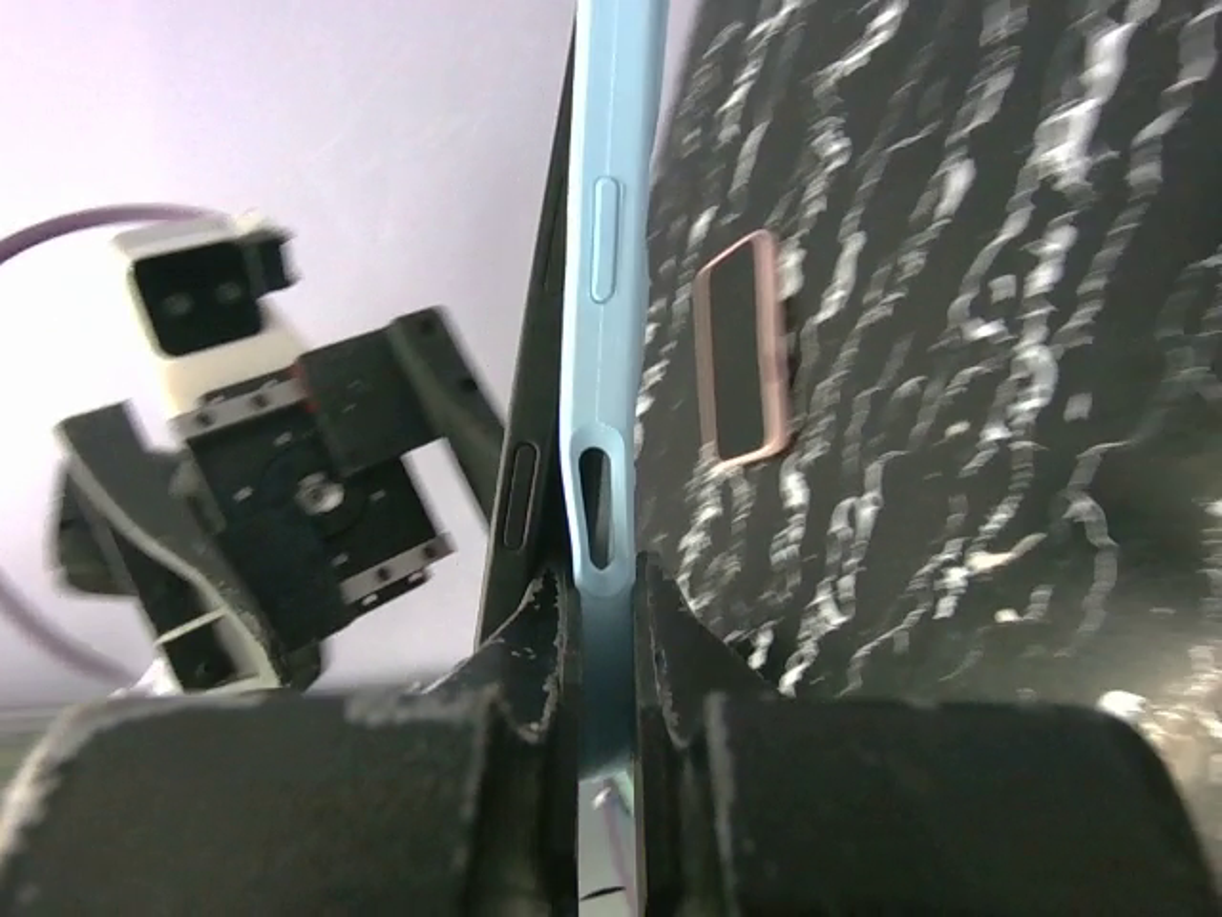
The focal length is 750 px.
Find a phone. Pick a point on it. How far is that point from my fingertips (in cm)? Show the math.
Where the fingertips would meet: pixel (609, 564), depth ≈ 14.9 cm
Phone: pixel (739, 316), depth ≈ 52.1 cm
Forward = object depth - fingertip depth = 52.1 - 14.9 = 37.2 cm
Right of the fingertips ≈ 8.6 cm
Down from the fingertips ≈ -12.4 cm
Total distance = √(forward² + right² + down²) = √(37.2² + 8.6² + (-12.4)²) = 40.1 cm
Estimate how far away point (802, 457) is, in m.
0.459
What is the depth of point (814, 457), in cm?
45.0
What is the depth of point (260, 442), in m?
0.270
